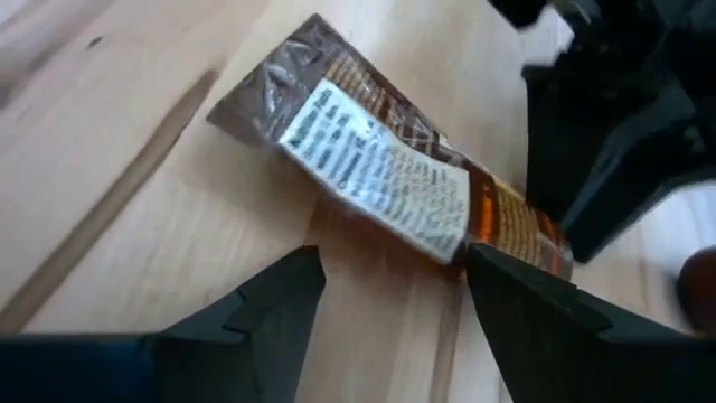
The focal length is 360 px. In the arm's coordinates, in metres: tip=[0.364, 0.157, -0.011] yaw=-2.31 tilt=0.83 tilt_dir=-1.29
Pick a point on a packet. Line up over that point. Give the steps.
Packet: at (317, 106)
Spot straight below the gripper: (380, 264)
Offset right in the picture ~ -0.031 m
Offset up in the picture ~ 0.038 m
Picture right, in the arm's axes = (cos(yaw), sin(yaw)) = (cos(-2.31), sin(-2.31)) = (-0.674, -0.739)
Picture up, in the arm's axes = (-sin(yaw), cos(yaw)) = (0.739, -0.674)
Move = offset right * picture right + offset up * picture up = -0.031 * (-0.674, -0.739) + 0.038 * (0.739, -0.674) = (0.049, -0.003) m
New position = tip + move = (0.364, 0.157) + (0.049, -0.003) = (0.413, 0.154) m
Length of the move = sqrt(0.049**2 + (-0.003)**2) = 0.049 m
Lined up already (within 0.02 m)? 0.049 >= 0.02, so no
